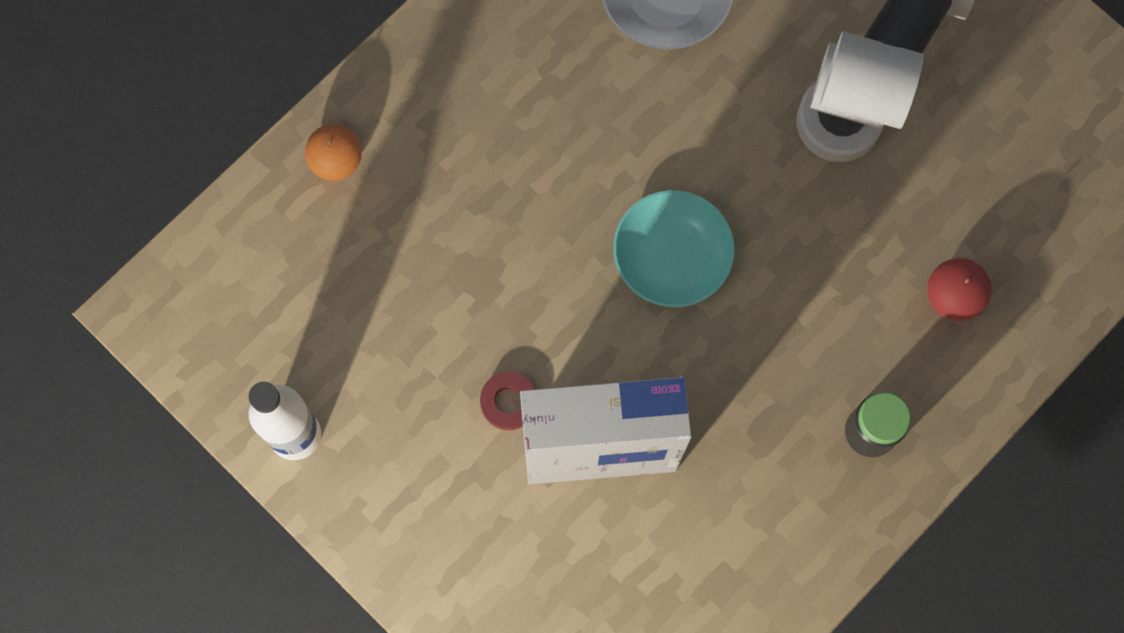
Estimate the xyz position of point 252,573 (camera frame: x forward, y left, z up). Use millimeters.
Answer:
(2679, 461, -382)

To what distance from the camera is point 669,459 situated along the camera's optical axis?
1.948 m

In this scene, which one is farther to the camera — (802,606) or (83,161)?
(83,161)

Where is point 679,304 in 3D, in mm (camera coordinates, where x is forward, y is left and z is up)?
(2057, -135, 13)

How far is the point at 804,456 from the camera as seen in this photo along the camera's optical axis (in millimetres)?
2047

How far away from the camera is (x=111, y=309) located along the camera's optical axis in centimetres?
208.2

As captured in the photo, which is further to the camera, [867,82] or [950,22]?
[950,22]

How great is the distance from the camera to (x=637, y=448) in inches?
72.94

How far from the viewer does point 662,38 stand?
2.149 meters

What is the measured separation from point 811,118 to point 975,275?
0.871ft

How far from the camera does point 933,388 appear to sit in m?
2.066

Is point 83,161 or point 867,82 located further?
point 83,161

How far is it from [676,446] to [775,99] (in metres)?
0.505

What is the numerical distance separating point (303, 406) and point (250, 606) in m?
0.846

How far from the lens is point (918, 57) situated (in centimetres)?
175.6

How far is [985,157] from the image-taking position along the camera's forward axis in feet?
6.991

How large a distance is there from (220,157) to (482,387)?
0.962 m
